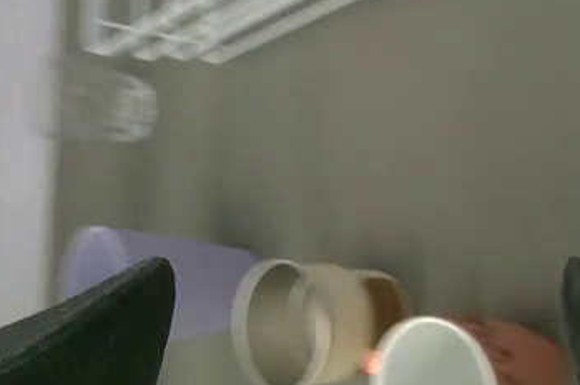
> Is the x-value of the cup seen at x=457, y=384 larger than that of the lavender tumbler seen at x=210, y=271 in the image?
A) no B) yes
B)
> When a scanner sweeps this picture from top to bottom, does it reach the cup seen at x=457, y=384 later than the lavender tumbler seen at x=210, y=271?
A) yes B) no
A)
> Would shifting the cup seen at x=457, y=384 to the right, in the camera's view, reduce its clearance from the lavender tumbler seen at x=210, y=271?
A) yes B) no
B)
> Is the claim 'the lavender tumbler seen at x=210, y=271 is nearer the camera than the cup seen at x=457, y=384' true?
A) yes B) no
B)
